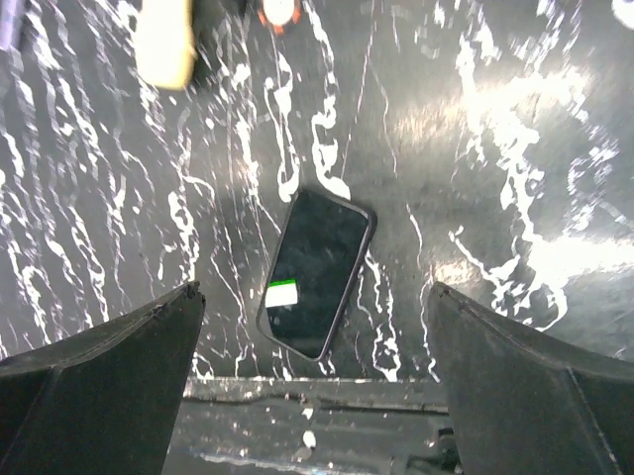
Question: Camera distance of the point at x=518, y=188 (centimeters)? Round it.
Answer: 27 centimeters.

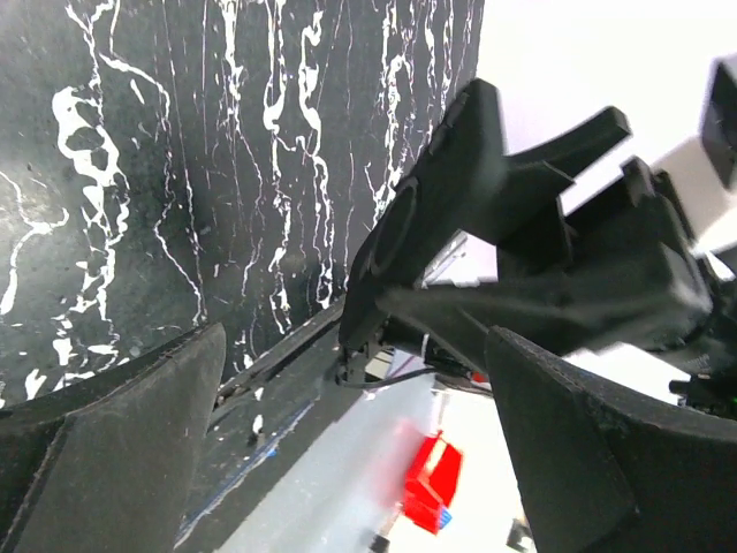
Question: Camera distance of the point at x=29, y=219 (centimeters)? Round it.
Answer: 19 centimeters.

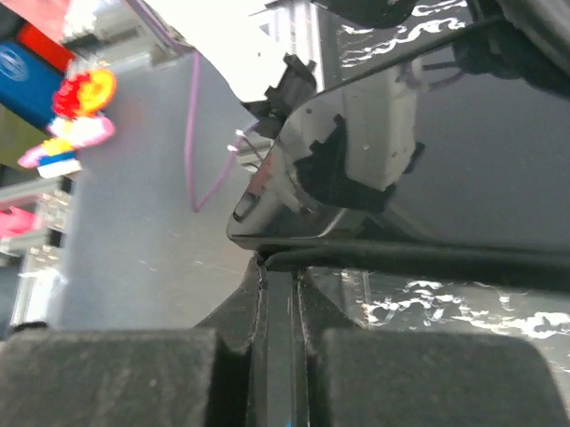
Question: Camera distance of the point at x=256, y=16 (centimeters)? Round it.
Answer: 69 centimeters.

